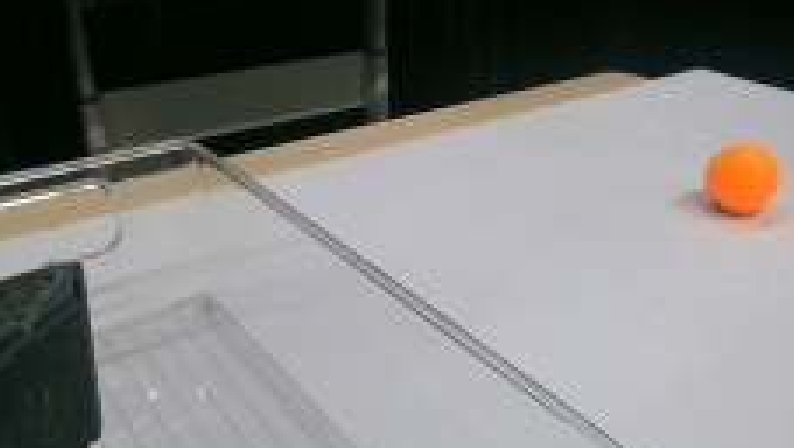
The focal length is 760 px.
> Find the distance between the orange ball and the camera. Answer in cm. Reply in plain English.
I'd estimate 43.0 centimetres.
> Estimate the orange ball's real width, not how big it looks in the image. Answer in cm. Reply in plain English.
Probably around 4.1 centimetres.
